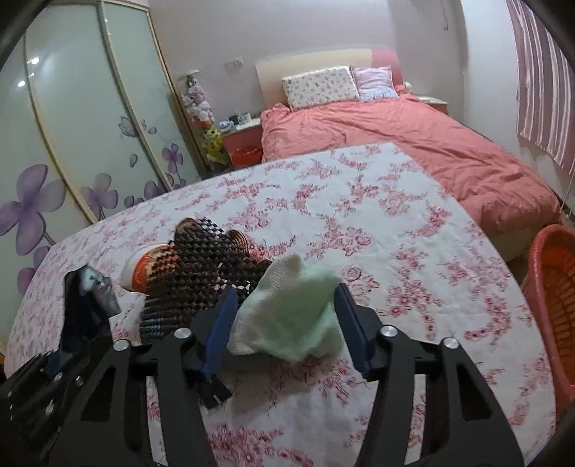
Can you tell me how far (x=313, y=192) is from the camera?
0.286 metres

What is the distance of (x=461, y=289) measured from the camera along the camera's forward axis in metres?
0.144

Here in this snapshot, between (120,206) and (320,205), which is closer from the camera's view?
(320,205)

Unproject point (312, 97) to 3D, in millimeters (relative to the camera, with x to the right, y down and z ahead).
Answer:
(219, -1189, 1665)

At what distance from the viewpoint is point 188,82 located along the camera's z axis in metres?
1.573

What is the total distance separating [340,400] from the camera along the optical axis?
0.374 ft

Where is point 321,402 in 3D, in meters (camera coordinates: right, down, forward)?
(0.023, 0.112, 0.116)

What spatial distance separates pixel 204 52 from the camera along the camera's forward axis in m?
1.490

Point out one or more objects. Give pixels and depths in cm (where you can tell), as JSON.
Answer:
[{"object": "orange plastic basket", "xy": [553, 298]}, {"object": "honeycomb sheet", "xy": [204, 259], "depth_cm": 14.7}]

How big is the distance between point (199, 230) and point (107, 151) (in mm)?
1360

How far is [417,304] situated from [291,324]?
4.20 inches

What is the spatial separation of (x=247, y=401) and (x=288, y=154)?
104.0 cm

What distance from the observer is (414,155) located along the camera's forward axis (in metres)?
0.814

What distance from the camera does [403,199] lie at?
23.9 cm

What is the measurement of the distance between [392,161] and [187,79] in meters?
2.144

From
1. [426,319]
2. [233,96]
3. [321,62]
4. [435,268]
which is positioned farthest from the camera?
[233,96]

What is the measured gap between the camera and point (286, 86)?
1654 millimetres

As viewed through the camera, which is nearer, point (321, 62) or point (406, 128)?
point (406, 128)
